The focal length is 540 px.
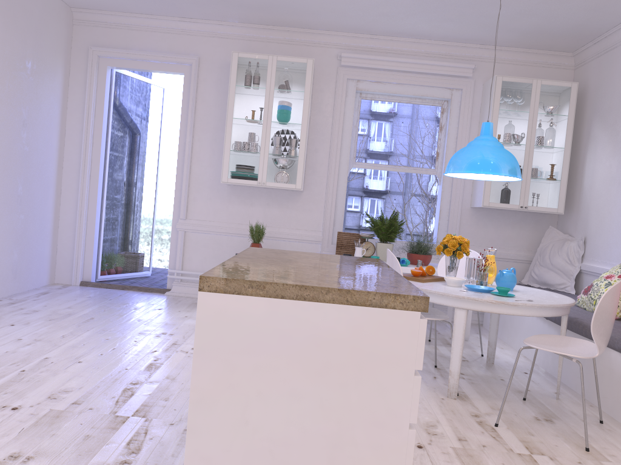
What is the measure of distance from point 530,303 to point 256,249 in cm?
167

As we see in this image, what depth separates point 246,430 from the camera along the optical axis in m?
1.54

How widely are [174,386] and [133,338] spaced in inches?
42.0

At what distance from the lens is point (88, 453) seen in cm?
216

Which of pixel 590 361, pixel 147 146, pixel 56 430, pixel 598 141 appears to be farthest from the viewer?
pixel 147 146

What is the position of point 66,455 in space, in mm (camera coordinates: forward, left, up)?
(2128, 966, -882)

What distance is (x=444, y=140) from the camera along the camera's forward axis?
5862 mm

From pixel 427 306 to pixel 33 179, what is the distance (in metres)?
4.81

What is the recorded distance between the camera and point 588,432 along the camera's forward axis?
2.90 m

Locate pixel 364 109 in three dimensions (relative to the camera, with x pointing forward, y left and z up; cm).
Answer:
(587, -59, 135)

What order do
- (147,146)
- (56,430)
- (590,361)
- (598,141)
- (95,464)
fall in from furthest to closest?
(147,146) → (598,141) → (590,361) → (56,430) → (95,464)

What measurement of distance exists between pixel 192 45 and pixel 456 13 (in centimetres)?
271

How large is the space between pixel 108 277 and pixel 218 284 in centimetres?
513

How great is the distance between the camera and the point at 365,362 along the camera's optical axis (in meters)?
1.53

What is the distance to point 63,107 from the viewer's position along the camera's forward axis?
5687mm

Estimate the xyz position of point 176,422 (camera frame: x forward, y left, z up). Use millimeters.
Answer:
(2525, 628, -896)

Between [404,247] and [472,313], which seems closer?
[404,247]

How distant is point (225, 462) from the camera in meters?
1.54

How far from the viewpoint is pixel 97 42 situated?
5.72 metres

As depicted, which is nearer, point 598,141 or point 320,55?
point 598,141

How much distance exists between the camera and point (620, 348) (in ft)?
10.2

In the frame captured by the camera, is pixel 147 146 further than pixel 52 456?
Yes

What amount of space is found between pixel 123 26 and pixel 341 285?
517cm
